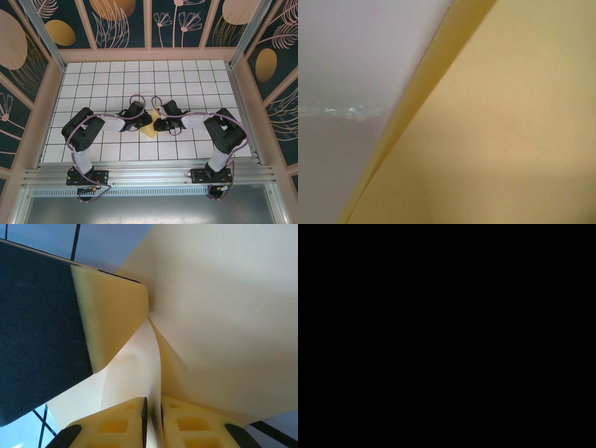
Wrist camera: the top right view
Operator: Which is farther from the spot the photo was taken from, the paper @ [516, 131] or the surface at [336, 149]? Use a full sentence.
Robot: Seen from the camera, of the paper @ [516, 131] and the surface at [336, 149] the further one is the paper @ [516, 131].
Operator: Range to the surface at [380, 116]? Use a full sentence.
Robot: The surface at [380, 116] has a depth from the camera of 8.6 centimetres.
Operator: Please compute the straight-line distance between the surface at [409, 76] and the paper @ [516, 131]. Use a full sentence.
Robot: The straight-line distance between the surface at [409, 76] and the paper @ [516, 131] is 3.9 centimetres.
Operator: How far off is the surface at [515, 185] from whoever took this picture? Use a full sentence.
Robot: The surface at [515, 185] sits 11.5 centimetres from the camera.
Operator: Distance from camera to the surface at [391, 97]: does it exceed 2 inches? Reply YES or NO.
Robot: YES.
